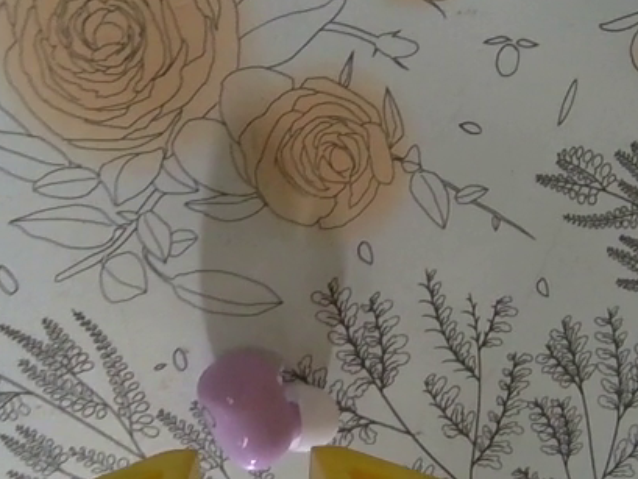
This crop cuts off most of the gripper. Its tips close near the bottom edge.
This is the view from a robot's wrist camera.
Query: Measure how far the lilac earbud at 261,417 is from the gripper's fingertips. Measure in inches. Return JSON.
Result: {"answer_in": 0.6}
